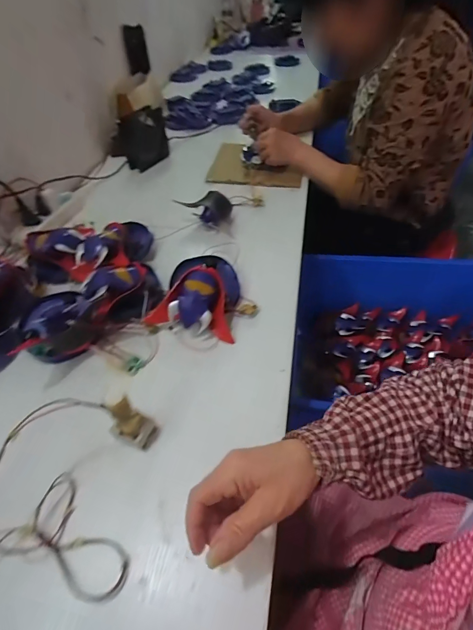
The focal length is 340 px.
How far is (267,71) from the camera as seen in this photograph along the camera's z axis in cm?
135.3

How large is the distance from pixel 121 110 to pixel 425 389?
970 mm

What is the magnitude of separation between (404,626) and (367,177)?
2.281 feet

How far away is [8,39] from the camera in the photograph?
642 mm

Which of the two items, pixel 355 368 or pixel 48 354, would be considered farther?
pixel 355 368

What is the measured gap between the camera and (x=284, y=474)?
0.897 ft

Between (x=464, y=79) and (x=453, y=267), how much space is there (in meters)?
0.365

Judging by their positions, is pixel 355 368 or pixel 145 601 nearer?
pixel 145 601

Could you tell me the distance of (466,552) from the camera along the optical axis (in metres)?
0.228

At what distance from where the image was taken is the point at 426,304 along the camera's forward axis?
0.872m

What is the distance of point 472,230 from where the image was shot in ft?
5.430

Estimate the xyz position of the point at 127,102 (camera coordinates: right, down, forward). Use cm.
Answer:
(-28.8, -55.9, 89.4)

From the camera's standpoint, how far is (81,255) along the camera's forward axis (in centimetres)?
56.0

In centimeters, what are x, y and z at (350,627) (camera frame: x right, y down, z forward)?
(13.3, 36.4, 39.4)

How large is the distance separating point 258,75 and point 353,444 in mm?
1478

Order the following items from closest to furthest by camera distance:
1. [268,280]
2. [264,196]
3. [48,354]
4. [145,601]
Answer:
1. [145,601]
2. [48,354]
3. [268,280]
4. [264,196]

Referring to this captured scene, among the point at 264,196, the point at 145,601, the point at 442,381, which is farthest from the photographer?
the point at 264,196

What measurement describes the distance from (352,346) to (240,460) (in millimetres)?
630

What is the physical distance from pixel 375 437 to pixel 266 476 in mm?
114

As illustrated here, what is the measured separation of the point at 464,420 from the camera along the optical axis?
0.322 m

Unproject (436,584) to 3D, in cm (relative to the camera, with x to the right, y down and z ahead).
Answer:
(14.2, 19.1, 24.1)

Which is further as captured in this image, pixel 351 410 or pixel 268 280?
pixel 268 280

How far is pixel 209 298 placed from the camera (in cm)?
48.3
